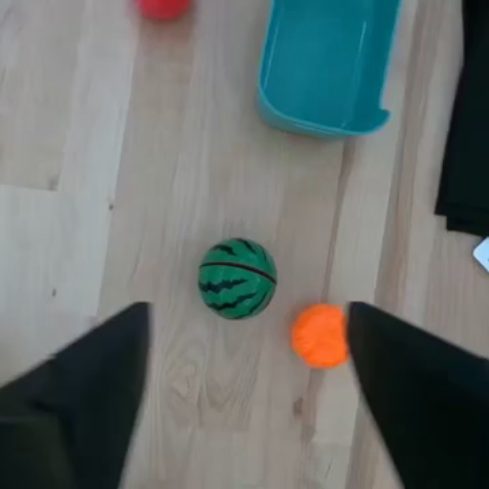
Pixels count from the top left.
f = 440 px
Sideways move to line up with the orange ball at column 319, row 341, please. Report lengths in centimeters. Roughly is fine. 7 cm right
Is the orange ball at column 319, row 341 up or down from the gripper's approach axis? down
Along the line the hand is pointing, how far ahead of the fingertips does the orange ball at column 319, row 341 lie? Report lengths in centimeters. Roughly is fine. approx. 20 cm
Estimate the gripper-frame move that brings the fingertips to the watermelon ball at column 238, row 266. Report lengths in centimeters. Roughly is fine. 1 cm right, 6 cm down, 20 cm forward
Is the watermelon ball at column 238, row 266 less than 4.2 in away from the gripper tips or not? no
